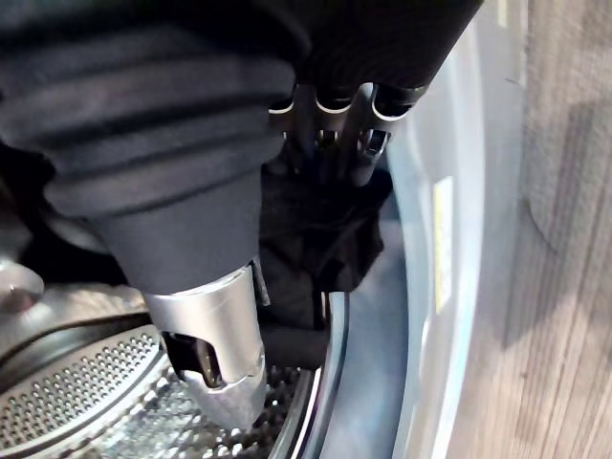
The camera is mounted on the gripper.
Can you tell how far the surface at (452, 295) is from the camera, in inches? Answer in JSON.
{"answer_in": 7.1}
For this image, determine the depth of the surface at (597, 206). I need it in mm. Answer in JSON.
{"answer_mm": 278}
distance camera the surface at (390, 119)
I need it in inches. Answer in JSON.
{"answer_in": 4.3}
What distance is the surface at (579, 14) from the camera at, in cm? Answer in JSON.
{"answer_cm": 23.4}
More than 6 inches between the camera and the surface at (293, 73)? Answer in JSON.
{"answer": false}
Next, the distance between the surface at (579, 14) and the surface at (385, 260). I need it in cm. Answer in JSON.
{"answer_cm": 28.5}
